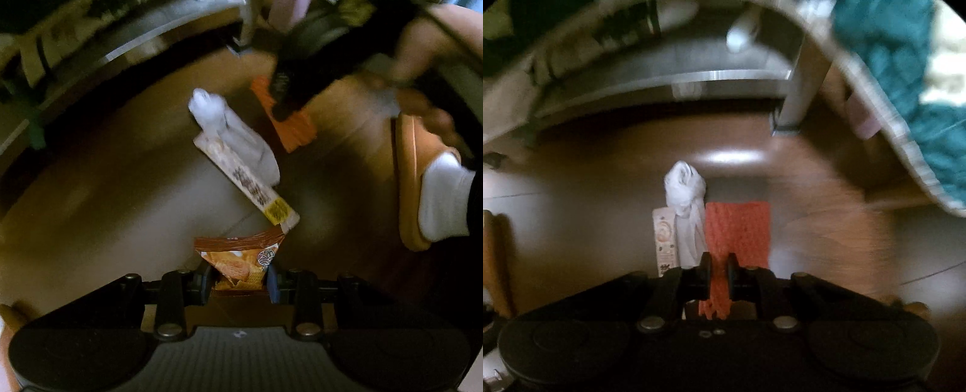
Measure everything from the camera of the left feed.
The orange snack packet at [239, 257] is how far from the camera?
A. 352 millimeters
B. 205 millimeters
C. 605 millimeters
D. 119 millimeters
D.

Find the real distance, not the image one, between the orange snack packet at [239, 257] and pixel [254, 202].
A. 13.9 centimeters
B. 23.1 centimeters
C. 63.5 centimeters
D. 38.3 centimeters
A.

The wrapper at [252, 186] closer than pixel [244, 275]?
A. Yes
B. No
B.

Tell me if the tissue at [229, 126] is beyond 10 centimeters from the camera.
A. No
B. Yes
B.

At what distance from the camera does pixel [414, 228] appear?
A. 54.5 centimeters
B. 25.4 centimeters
B.

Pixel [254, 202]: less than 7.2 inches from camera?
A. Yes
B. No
B.

